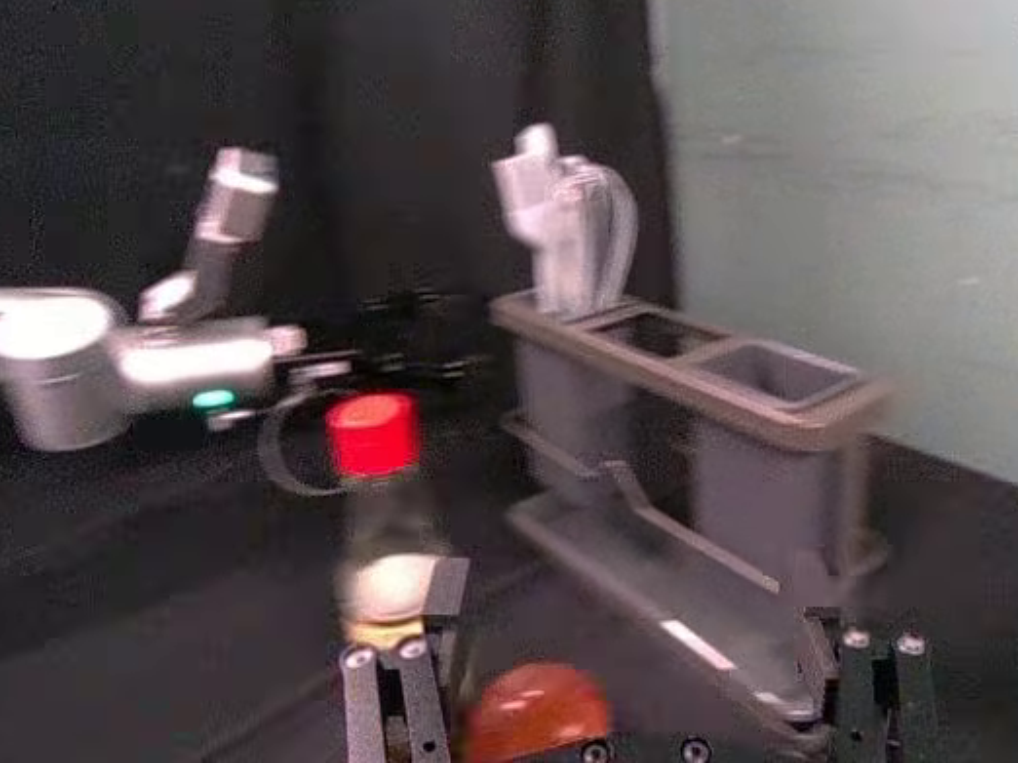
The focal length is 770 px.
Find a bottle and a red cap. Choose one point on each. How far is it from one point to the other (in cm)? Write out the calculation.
Bottle: pixel (394, 543), depth ≈ 32.4 cm
Red cap: pixel (373, 430), depth ≈ 30.2 cm
Gap across the image ≈ 5.2 cm
Depth gap = 32.4 - 30.2 = 2.2 cm
Straight-line distance = √(gap across the image² + depth gap²) = √(5.2² + 2.2²) = 5.6 cm
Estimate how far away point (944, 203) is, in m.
0.850
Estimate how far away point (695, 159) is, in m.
1.123
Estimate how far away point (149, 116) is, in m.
0.850
